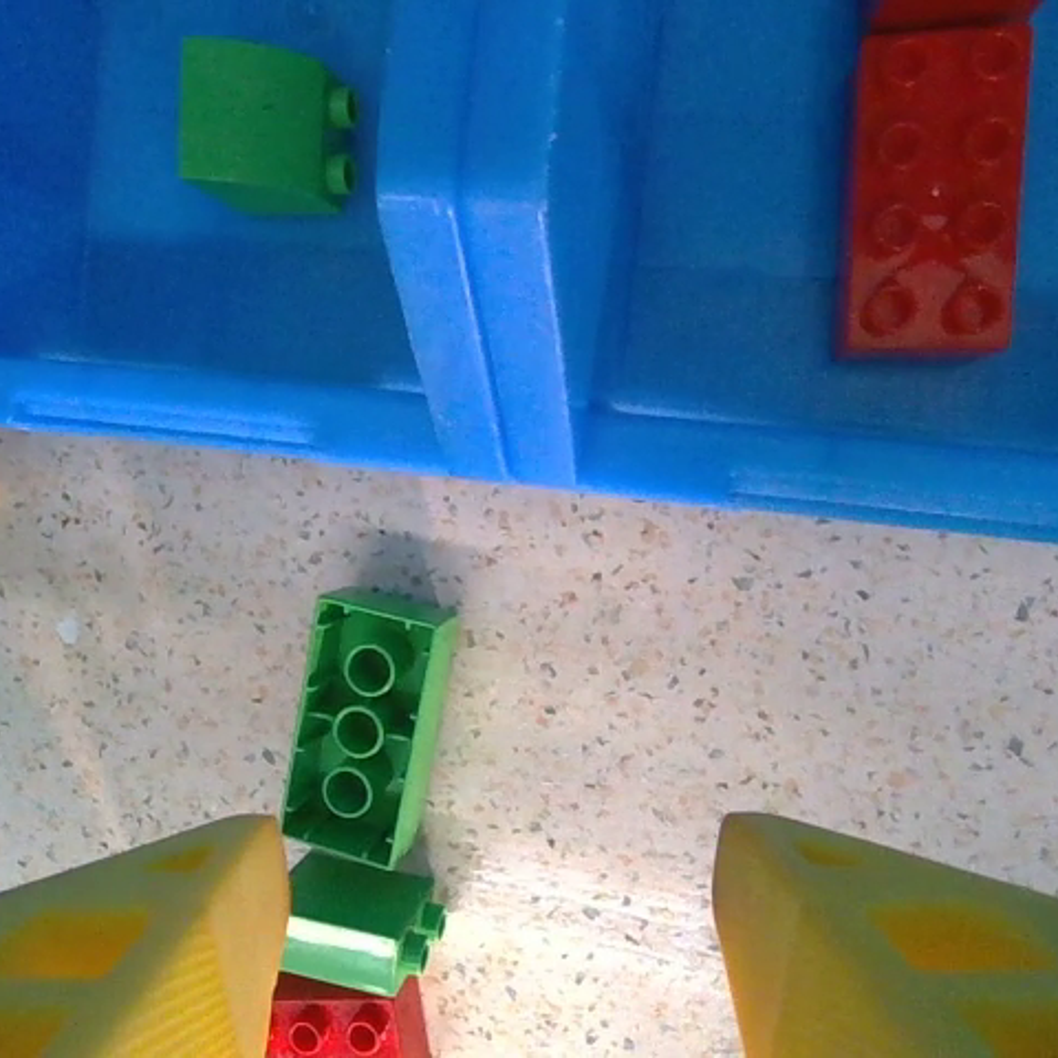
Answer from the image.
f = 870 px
**Question:** the small green studded plastic lego @ 270,120, width
(in centimeters) Digits only.
**Answer:** 4.1

**Question:** Measure the straight-line distance from the green brick @ 382,651 to the small green studded plastic lego @ 270,120. (in centimeters) Digits only.
**Answer:** 12.7

**Question:** Distance of the red lego @ 940,98 from the lens? (in centimeters) Digits only.
**Answer:** 17.3

**Question:** What distance is the small green studded plastic lego @ 270,120 from the camera at? (in centimeters) Digits only.
**Answer:** 19.9

**Question:** What's the depth of the green brick @ 382,651 in this frame? (in centimeters) Digits only.
**Answer:** 20.9

